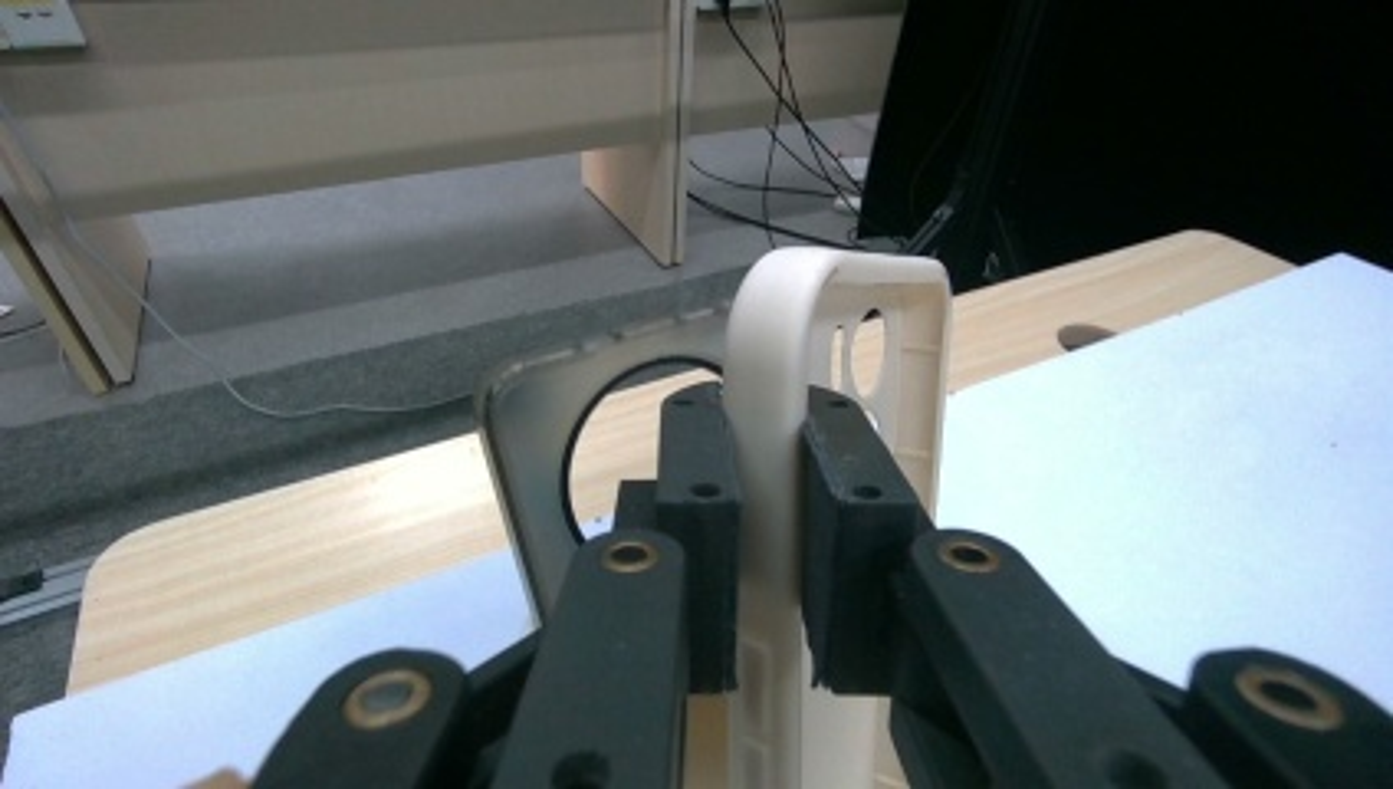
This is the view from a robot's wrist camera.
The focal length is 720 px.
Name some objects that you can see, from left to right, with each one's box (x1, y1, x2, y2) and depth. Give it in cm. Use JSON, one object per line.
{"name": "white paper sheet", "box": [3, 552, 532, 789], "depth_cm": 23.4}
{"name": "white paper sheet", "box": [940, 256, 1393, 710], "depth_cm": 35.0}

